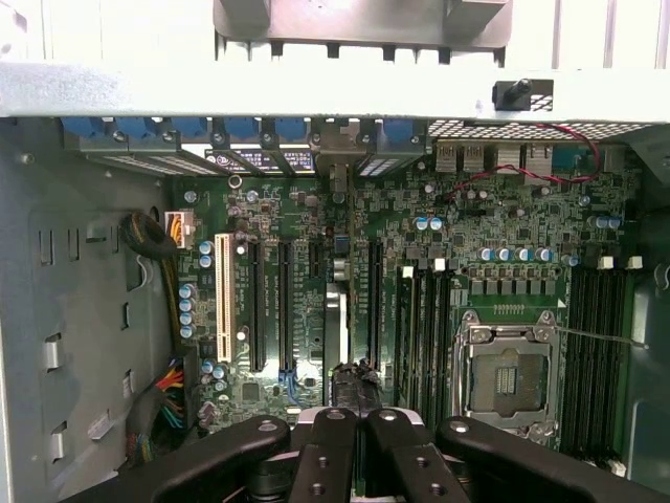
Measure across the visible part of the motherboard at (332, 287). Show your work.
Physical span: about 28.4 cm
Endpoints: (179, 280), (585, 299)
Span in the image = sqrt((585 - 179)^2 + (299 - 280)^2) = 406 px
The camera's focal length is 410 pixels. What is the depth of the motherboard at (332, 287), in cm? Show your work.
Depth = focal length * physical span / span in the image = 410 * 28.4 / 406 = 28.7 cm
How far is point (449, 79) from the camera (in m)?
0.129
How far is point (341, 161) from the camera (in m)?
0.201
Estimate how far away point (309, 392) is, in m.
0.293
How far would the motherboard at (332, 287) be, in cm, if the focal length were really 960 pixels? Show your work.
Depth = focal length * physical span / span in the image = 960 * 28.4 / 406 = 67.2 cm
